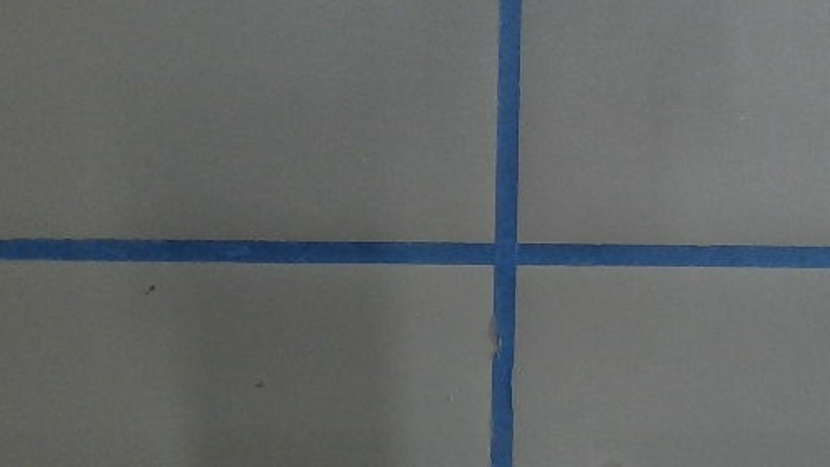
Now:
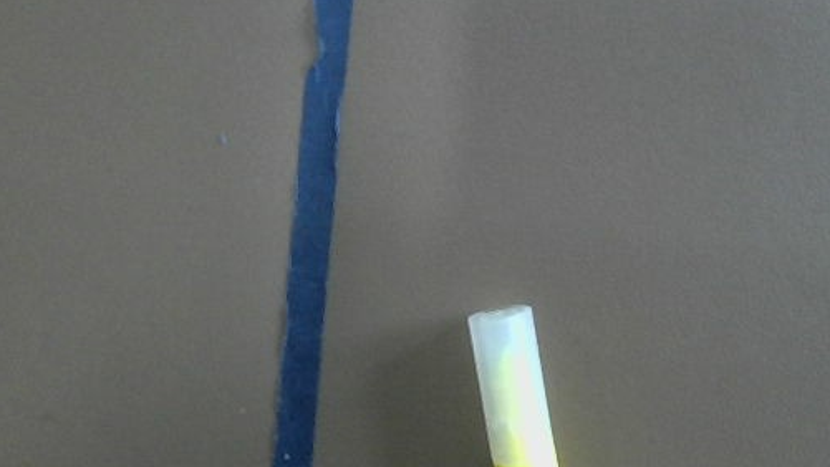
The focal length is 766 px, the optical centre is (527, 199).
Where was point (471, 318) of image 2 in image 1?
out of view
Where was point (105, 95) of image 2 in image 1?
[385, 379]
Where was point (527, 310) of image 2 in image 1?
out of view
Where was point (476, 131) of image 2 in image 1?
[586, 381]
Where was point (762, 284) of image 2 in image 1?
[747, 450]
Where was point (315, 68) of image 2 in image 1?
[497, 355]
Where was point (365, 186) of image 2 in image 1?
[528, 416]
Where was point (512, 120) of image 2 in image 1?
[605, 373]
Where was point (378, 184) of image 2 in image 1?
[535, 414]
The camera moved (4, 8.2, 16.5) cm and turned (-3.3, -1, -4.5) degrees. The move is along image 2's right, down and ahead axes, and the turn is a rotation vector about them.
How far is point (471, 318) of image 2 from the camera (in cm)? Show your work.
Match in image 1: out of view, so can't triangulate
Estimated depth ≈ 18.7 cm
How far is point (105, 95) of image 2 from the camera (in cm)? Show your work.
Match in image 1: (385, 379)
Lens distortion: small
With the camera's turn undone = (385, 379) rotated by (3.3, 1, 4.5) degrees = (389, 322)
Shift in x = 389 − 105 = 284 px
Pixels from centre = 389 − 527 = -138 px
Depth = (focal length × move right − pixels from centre × move ahead) ÷ shift = (766 × 4 − (-138) × 16.5) ÷ 284 = (3064 − (-2277)) ÷ 284 = 5341 ÷ 284 = 18.8 cm
